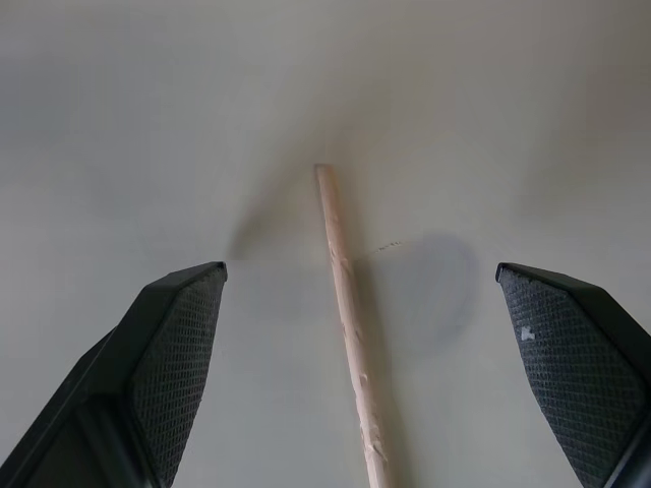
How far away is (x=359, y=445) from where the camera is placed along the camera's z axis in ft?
0.327

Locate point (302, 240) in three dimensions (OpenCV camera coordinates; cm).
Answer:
(-0.5, -0.1, 10.1)

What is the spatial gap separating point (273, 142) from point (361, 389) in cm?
6.6

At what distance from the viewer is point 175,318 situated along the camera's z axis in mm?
70

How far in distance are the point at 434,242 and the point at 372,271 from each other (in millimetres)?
18

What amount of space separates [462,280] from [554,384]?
0.110 ft

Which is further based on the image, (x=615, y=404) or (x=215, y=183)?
(x=215, y=183)

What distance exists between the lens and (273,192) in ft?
0.331

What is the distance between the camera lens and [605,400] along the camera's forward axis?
6.4cm

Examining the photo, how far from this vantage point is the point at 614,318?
2.64 inches

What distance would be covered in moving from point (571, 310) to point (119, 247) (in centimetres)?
9.8

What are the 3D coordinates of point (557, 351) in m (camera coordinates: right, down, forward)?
(0.045, 0.020, 0.077)

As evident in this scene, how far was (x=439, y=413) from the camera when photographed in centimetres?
10.2

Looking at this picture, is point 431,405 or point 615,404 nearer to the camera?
point 615,404

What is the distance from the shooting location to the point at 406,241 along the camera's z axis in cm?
10.3

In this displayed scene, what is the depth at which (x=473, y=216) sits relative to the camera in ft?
0.345

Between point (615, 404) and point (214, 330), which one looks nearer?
point (615, 404)

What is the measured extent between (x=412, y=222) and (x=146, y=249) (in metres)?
0.066

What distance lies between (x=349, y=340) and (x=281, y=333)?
0.056 ft

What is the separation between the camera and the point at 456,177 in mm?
105

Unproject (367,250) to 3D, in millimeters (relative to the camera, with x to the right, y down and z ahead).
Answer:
(11, 1, 102)
